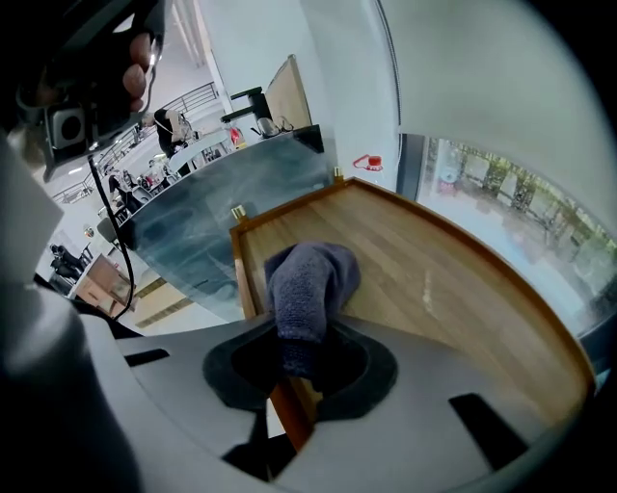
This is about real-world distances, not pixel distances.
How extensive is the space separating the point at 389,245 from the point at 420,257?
43 millimetres

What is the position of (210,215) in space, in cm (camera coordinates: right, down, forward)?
(-20.2, -5.6, 27.3)

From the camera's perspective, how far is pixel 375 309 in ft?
0.423

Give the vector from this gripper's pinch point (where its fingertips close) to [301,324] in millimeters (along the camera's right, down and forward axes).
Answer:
(4, -3, -27)

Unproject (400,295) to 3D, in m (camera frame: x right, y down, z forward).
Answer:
(0.100, 0.057, 0.132)

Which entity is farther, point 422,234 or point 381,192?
point 381,192

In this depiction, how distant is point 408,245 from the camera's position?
6.80 inches

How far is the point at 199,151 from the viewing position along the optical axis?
116.2 cm

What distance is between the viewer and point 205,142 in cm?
114.3

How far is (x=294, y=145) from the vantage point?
0.266 meters

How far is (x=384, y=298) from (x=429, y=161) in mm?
617

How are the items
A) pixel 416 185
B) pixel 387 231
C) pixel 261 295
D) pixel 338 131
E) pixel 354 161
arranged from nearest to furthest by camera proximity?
pixel 261 295
pixel 387 231
pixel 338 131
pixel 354 161
pixel 416 185

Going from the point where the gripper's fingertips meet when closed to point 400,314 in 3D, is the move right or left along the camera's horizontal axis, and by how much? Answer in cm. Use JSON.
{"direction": "right", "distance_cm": 10.0}

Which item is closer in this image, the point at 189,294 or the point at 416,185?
the point at 189,294

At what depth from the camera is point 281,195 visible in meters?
0.317

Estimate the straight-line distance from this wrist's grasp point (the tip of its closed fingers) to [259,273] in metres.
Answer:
0.099

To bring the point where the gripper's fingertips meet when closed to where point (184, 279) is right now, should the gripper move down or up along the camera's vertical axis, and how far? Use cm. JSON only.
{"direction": "down", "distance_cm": 5.2}

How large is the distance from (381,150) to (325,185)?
212mm

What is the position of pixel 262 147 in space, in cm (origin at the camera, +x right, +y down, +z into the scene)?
(-8.3, -18.0, 24.5)

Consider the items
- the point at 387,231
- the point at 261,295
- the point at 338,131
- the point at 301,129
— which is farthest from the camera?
the point at 338,131

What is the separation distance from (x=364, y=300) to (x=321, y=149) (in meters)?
0.310

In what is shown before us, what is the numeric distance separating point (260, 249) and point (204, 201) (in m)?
0.166

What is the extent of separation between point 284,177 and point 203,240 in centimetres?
23.3

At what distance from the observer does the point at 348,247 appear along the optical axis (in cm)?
19.3

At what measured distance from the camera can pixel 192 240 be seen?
0.281m

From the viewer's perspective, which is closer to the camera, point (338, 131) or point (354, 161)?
point (338, 131)

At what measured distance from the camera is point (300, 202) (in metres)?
0.287
